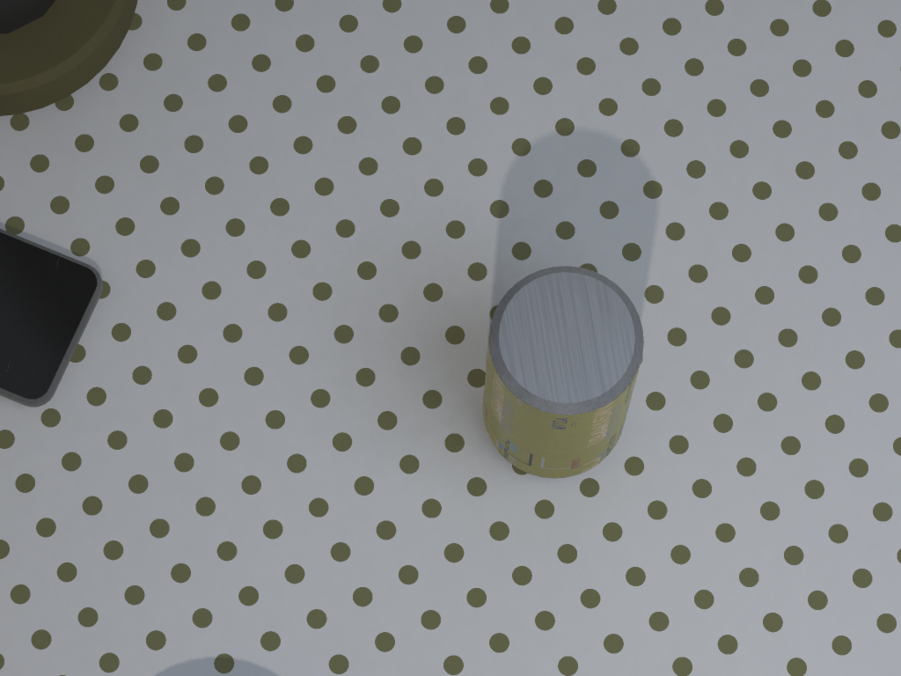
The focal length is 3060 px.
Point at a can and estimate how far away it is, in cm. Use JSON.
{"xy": [560, 371], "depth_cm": 129.7}
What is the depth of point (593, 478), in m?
1.409
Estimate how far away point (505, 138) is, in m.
1.455
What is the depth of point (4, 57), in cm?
142.6
